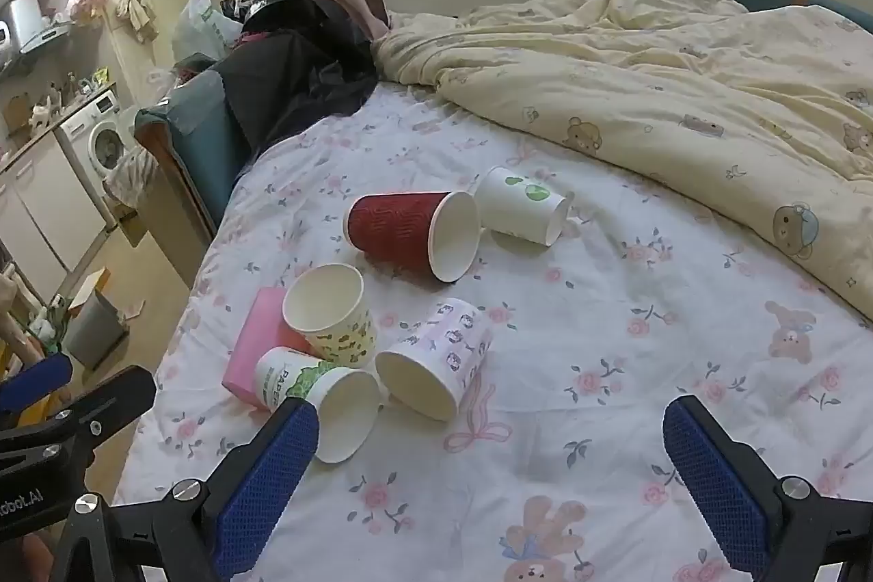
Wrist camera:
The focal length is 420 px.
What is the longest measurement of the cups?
90 mm
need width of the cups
56 mm
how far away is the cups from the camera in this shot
270 mm
